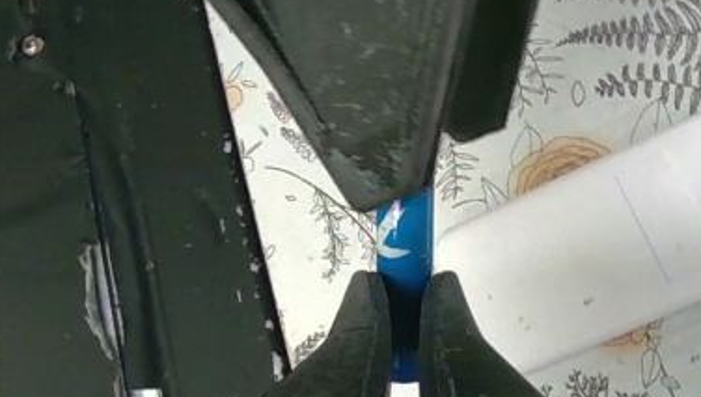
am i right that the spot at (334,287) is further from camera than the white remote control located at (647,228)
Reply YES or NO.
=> YES
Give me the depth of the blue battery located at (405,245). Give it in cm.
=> 14.0
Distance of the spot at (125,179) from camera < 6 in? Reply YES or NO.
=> NO
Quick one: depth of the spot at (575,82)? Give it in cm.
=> 28.1
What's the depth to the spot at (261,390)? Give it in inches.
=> 11.6
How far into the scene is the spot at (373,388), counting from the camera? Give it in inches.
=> 3.6
